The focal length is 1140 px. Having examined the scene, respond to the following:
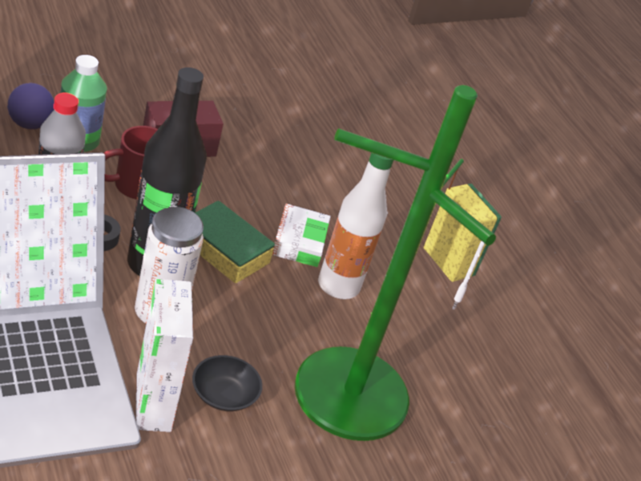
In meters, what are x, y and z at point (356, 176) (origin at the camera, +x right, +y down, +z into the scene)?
(0.056, -0.099, 1.765)

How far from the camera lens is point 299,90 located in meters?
1.907

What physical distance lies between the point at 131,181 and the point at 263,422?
0.423 metres

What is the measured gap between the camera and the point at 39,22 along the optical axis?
1879 millimetres

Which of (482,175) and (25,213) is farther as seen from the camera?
(482,175)

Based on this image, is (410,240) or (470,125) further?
(470,125)

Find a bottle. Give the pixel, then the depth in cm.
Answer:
(170, 164), 137.1 cm

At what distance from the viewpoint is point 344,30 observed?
2.089 meters

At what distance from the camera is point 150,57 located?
1.877 meters

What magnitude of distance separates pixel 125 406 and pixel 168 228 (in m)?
0.213

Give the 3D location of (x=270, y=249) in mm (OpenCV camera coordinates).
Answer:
(-68, 12, 1547)

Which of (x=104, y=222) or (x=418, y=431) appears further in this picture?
(x=104, y=222)

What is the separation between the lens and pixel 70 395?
1.307m

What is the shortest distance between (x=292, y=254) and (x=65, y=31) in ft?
1.979

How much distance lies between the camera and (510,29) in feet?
7.353

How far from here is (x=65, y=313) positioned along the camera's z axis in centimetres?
139.8

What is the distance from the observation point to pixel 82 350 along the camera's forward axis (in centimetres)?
136.1

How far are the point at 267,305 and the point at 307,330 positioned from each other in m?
0.065
